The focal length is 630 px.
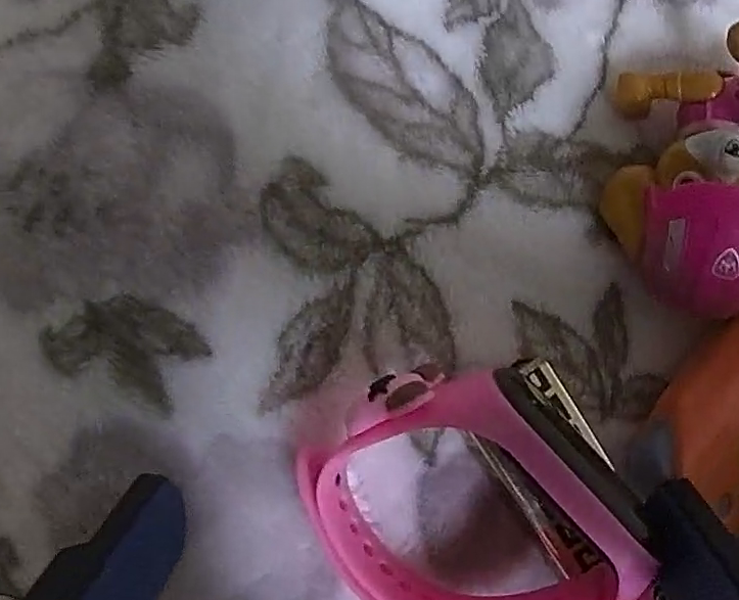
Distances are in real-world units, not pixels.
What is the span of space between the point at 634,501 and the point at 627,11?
129mm

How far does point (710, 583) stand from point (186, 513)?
0.10 m

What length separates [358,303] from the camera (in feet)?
0.42

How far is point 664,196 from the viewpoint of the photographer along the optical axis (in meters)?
0.12

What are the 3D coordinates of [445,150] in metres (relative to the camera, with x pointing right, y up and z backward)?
(0.016, 0.033, -0.136)

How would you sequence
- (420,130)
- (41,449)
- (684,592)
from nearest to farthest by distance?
(684,592)
(41,449)
(420,130)

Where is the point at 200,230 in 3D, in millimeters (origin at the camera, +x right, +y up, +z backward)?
(-35, 14, -125)

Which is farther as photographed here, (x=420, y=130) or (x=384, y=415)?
(x=420, y=130)

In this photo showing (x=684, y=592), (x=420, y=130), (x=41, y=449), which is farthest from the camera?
(x=420, y=130)

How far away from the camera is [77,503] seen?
11.3cm

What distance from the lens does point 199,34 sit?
13.2cm

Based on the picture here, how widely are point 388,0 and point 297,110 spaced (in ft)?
0.12

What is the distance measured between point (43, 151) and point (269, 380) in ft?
0.23

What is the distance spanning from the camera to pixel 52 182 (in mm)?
123

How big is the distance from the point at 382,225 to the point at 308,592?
0.253 ft

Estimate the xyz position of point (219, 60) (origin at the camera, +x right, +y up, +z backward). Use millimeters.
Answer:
(-34, 54, -132)

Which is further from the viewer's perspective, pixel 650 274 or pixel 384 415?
pixel 650 274

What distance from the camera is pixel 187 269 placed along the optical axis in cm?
12.4

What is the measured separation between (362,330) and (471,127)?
53 millimetres

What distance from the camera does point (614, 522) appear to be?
0.09 m

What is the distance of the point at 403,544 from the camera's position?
0.395 ft

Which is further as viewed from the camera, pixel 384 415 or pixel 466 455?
pixel 466 455

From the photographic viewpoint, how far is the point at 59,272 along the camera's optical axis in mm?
120
